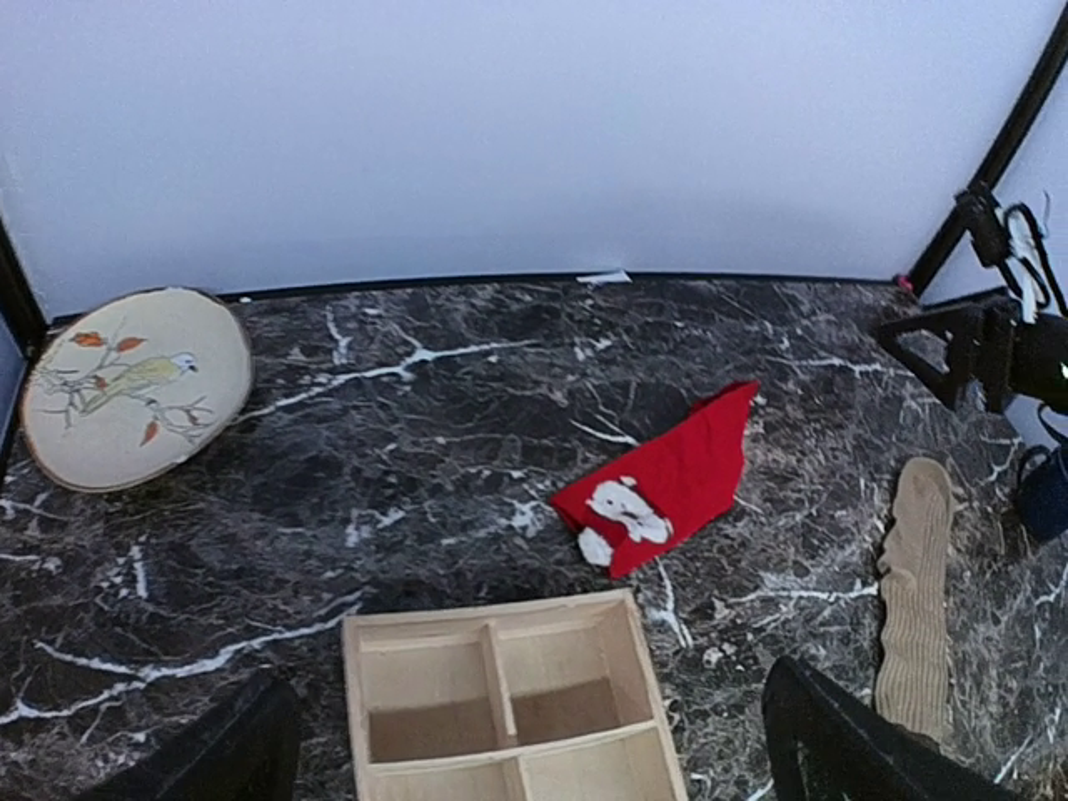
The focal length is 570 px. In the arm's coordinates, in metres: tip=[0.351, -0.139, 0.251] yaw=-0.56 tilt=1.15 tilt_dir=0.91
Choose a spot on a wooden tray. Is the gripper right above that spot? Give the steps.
Wooden tray: at (454, 725)
Where the gripper would land: (443, 781)
Offset right in the picture: about 0.005 m
Offset up in the picture: about 0.034 m
Picture right, in the arm's axes = (cos(yaw), sin(yaw)) = (cos(-0.56), sin(-0.56)) = (0.847, -0.531)
Picture up, in the arm's axes = (-sin(yaw), cos(yaw)) = (0.531, 0.847)
Move = offset right * picture right + offset up * picture up = 0.005 * (0.847, -0.531) + 0.034 * (0.531, 0.847) = (0.022, 0.026) m
Target = tip + move = (0.351, -0.139) + (0.022, 0.026) = (0.373, -0.113) m
Distance to move = sqrt(0.022^2 + 0.026^2) = 0.034 m
Lined up (within 0.02 m)? 0.034 >= 0.02, so no
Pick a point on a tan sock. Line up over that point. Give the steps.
Tan sock: at (913, 675)
Where the gripper would land: (443, 781)
Offset right in the picture: about 0.360 m
Offset up in the picture: about 0.042 m
Picture right, in the arm's axes = (cos(yaw), sin(yaw)) = (cos(-0.56), sin(-0.56)) = (0.847, -0.531)
Picture up, in the arm's axes = (-sin(yaw), cos(yaw)) = (0.531, 0.847)
Move = offset right * picture right + offset up * picture up = 0.360 * (0.847, -0.531) + 0.042 * (0.531, 0.847) = (0.327, -0.156) m
Target = tip + move = (0.351, -0.139) + (0.327, -0.156) = (0.678, -0.295) m
Distance to move = sqrt(0.327^2 + (-0.156)^2) = 0.362 m
Already lined up (within 0.02 m)? 0.362 >= 0.02, so no
